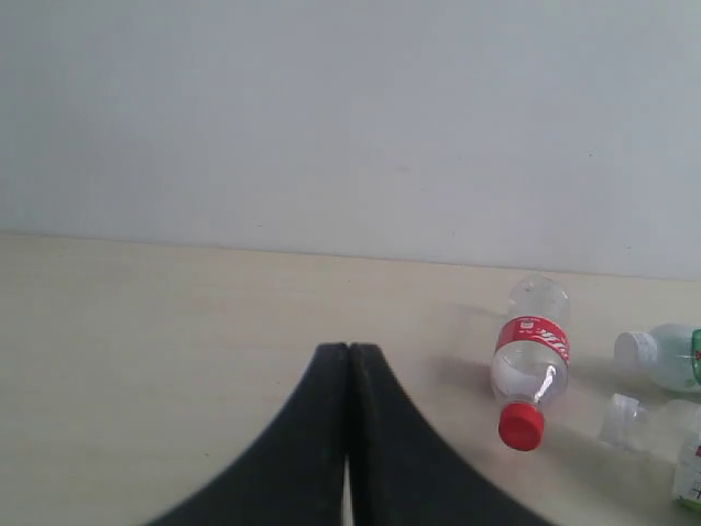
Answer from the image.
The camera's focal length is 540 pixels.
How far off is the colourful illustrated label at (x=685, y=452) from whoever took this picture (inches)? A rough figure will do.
17 in
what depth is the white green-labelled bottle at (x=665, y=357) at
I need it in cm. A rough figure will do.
50 cm
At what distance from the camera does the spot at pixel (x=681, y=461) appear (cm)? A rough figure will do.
43 cm
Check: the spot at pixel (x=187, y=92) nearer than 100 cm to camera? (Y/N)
Y
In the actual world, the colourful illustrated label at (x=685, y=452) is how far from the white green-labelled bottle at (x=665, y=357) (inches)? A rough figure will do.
3 in
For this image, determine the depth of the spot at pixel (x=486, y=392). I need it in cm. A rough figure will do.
49 cm
